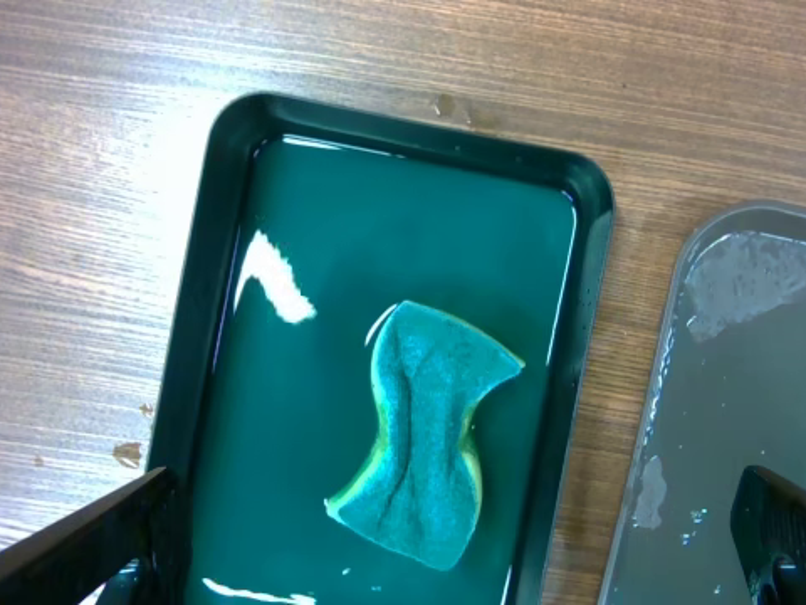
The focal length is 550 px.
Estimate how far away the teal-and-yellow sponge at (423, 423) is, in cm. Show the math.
Actual size ≈ 11.3 cm
Opposite edges: (386, 548), (456, 316)
Size in pixels = sqrt((456 - 386)^2 + (548 - 316)^2) = 242 px
Distance from the camera = focal length * actual size / size in pixels = 550 * 11.3 / 242 = 25.7 cm
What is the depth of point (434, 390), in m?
0.255
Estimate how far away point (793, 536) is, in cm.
7.8
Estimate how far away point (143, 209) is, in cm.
28.3
